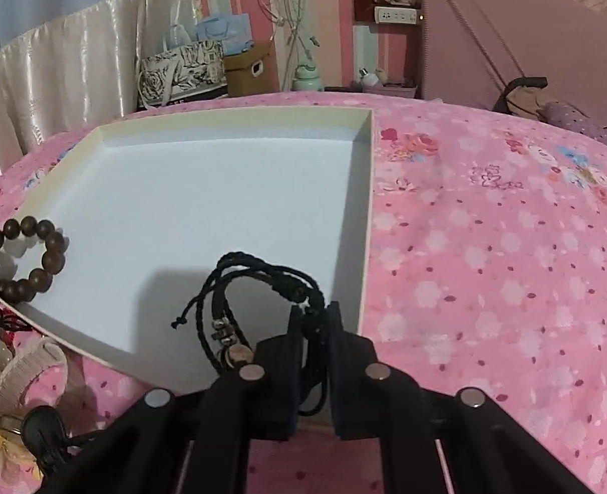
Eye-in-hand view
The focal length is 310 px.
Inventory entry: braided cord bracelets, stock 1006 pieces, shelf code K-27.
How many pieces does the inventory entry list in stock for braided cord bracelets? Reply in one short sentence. The entry lists 1006 pieces in stock.
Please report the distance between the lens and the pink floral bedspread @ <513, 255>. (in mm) That's 161 mm.
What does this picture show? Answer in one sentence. A black gripper is holding a dark braided cord bracelet at the edge of a shallow white box lying on pink patterned fabric.
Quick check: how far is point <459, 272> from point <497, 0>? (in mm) Around 1057 mm, point to point.
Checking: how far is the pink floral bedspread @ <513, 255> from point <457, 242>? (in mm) 40 mm or so.
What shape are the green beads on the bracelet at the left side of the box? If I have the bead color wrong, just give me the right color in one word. Brown
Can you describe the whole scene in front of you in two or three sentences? My black gripper has hold of a dark cord bracelet at the near edge of a shallow white box, and a brown beaded bracelet is at the box's left side. The box sits on pink fabric with floral patterns, with a few small items at the lower left. Behind it are a pale curtain, some bags, a striped wall and a power outlet.
